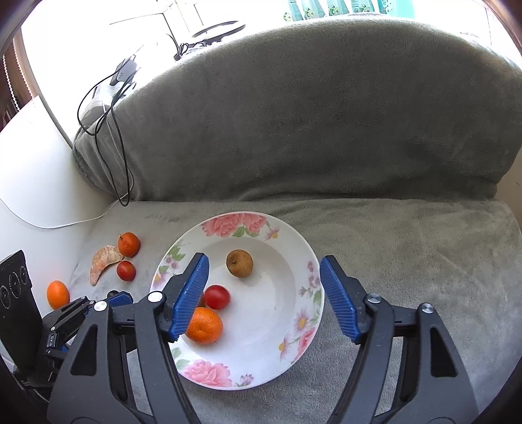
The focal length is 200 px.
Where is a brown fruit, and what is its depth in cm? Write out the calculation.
Location: (240, 264)
Edge pixels: (239, 249), (239, 277)
Span in pixels = 277 - 249 = 28 px
Actual span ≈ 2.7 cm
Depth = focal length · actual span / span in pixels = 200 · 2.7 / 28 = 19.3 cm
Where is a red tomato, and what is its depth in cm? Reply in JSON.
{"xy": [126, 270], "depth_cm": 23.4}
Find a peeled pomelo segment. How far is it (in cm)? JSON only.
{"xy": [107, 255], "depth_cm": 27.3}
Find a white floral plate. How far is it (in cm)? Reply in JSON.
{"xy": [272, 314], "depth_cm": 16.4}
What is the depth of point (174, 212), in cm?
30.3
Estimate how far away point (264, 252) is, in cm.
19.9
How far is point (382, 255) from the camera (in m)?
0.167
